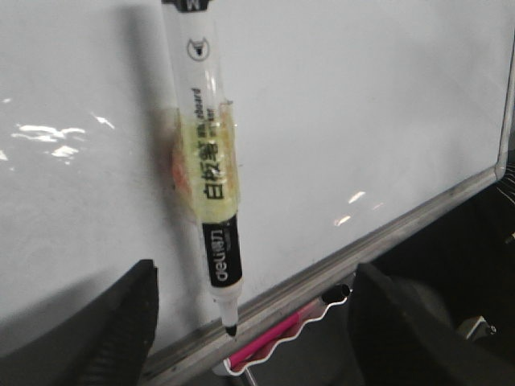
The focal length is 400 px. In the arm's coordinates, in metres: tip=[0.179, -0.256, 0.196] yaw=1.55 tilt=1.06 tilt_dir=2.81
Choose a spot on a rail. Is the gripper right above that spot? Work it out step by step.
Rail: pixel (386, 233)
Where the gripper would land: (163, 344)
Offset right in the image ≈ 0.148 m
Offset up in the image ≈ 0.092 m
Image right, in the arm's axes = (cos(yaw), sin(yaw)) = (cos(1.55), sin(1.55)) = (0.021, 1.000)
Image up, in the arm's axes = (-sin(yaw), cos(yaw)) = (-1.000, 0.021)
Move = offset right × image right + offset up × image up = 0.148 × (0.021, 1.000) + 0.092 × (-1.000, 0.021) = (-0.089, 0.150) m
Target = tip + move = (0.179, -0.256) + (-0.089, 0.150) = (0.090, -0.106) m
Distance to move = √((-0.089)² + 0.150²) = 0.174 m
Lined up (within 0.02 m)? 0.174 ≥ 0.02, so no
